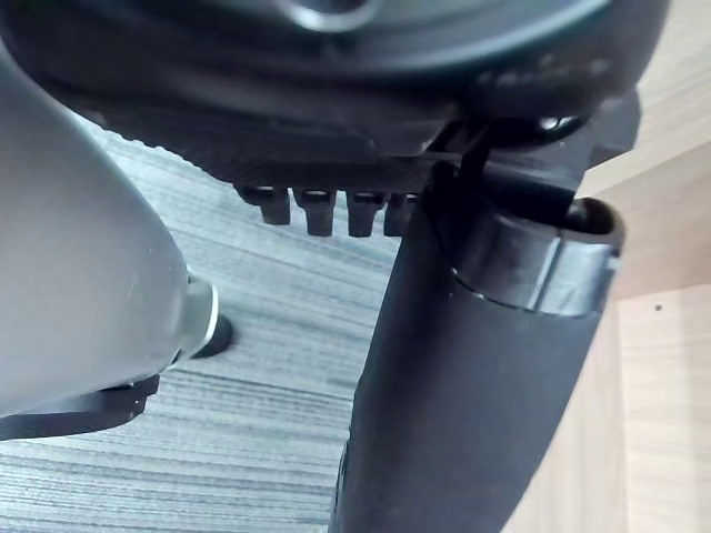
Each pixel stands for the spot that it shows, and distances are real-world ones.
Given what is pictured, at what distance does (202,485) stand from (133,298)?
427mm

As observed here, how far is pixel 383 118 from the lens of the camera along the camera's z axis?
0.045 metres

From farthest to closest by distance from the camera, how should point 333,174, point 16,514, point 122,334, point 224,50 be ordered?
point 16,514 → point 122,334 → point 333,174 → point 224,50

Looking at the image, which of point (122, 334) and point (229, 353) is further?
point (229, 353)

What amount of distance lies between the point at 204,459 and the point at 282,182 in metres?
0.487

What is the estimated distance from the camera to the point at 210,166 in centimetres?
7.0

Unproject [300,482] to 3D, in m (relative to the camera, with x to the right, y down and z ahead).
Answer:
(-0.100, 0.287, 0.483)

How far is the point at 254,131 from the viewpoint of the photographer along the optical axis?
49mm

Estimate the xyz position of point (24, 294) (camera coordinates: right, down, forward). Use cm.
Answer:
(-8.2, 0.2, 7.8)

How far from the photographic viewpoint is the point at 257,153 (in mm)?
60

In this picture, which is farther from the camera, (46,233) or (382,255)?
(382,255)

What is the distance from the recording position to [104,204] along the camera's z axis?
0.102 meters

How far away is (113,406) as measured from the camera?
0.501 ft

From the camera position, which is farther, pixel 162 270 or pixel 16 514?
pixel 16 514

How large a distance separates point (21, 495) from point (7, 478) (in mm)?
26

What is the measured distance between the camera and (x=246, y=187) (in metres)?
0.097

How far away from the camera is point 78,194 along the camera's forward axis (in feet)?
0.295

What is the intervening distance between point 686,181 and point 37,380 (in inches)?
22.11

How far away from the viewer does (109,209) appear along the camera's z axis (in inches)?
4.09

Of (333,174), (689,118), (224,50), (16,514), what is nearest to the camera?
(224,50)

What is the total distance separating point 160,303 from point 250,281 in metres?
0.381

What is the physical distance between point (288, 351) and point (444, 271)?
504mm

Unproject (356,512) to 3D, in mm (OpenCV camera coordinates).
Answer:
(-3, 45, 66)
